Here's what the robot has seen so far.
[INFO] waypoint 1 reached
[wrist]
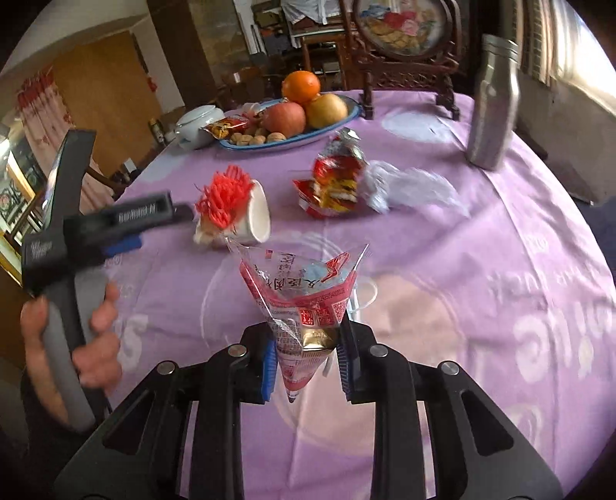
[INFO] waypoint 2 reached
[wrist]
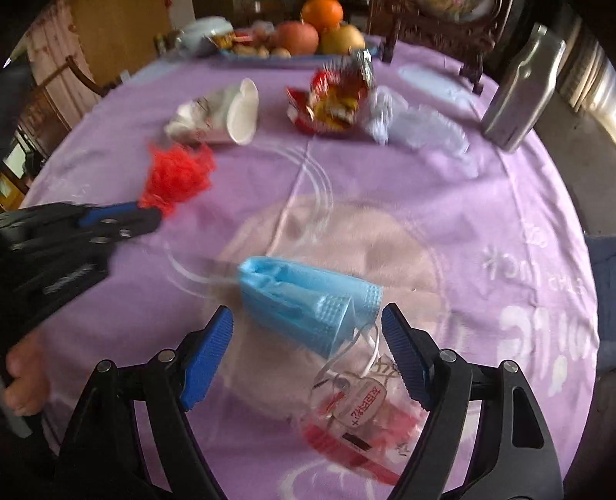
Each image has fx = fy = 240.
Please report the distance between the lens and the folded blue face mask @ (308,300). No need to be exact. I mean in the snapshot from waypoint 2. 4 inches
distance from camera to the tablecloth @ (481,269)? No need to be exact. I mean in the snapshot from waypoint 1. 7 inches
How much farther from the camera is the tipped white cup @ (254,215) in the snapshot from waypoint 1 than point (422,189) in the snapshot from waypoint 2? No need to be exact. 2 inches
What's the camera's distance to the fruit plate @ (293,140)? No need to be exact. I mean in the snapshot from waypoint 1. 15 inches
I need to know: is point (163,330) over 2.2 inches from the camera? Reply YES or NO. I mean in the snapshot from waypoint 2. YES
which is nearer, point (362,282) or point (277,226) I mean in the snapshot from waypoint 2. point (362,282)
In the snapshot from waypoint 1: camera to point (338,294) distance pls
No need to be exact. 5 inches
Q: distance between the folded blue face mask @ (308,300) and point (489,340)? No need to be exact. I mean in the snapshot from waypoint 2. 6 inches
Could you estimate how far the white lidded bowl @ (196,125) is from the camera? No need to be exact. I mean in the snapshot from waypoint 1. 18 inches
